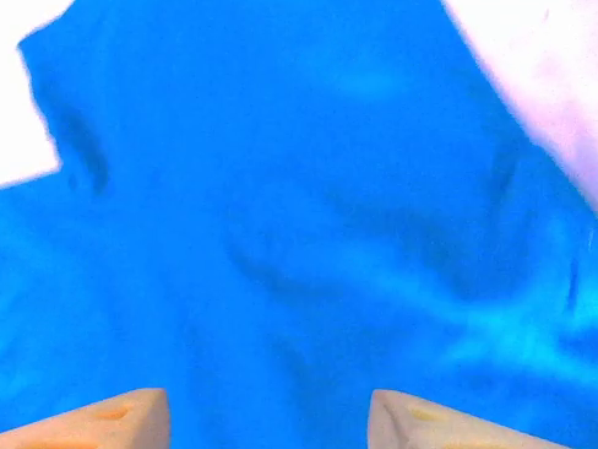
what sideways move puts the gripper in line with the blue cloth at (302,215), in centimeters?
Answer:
right by 1.3 centimeters
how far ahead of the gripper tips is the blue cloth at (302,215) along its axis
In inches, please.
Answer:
roughly 4.3 inches
